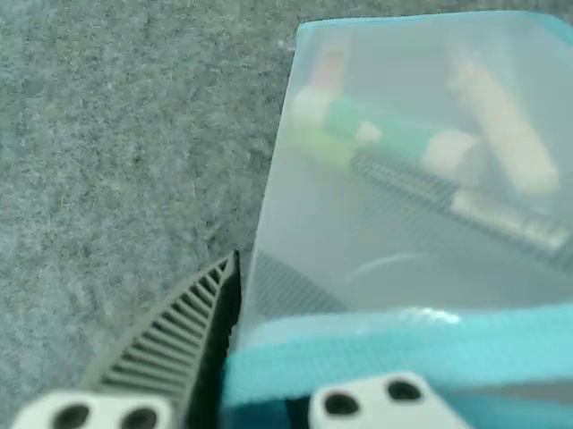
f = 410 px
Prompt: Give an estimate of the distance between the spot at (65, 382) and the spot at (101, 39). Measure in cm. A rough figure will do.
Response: Close to 15 centimeters.

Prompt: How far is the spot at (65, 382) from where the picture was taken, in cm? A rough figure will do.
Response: Estimated at 16 centimeters.

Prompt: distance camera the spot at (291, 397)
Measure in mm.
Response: I'd say 77 millimeters.

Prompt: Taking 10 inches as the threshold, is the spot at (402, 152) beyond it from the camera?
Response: no

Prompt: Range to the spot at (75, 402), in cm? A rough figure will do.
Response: Depth: 7 centimeters.

